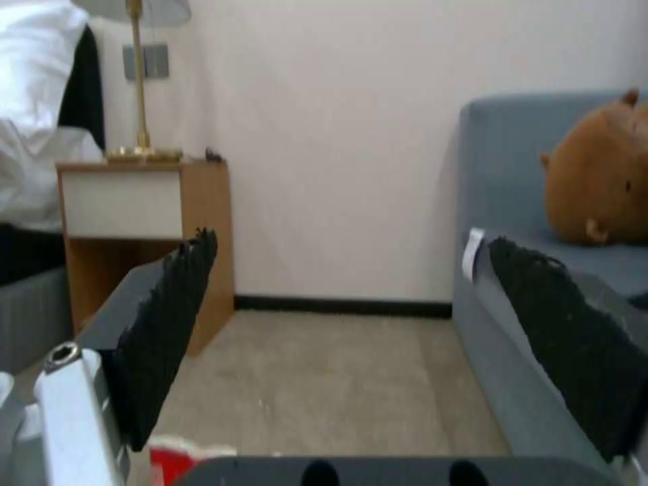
Query: what depth is the point at column 127, row 129 at
(in mm)
Result: 1271
Query: Between the point at column 482, row 33 and the point at column 398, row 384, how far is it? (in mm)
Result: 888
Query: What's the camera depth reading for the point at column 445, row 73? (in mm)
Result: 1113
Query: Estimate the distance that separates the point at column 445, row 73 and the point at column 127, row 129. (in mm)
Result: 1190
Query: camera to the point at column 188, row 154 distance pls
(in mm)
Result: 1266
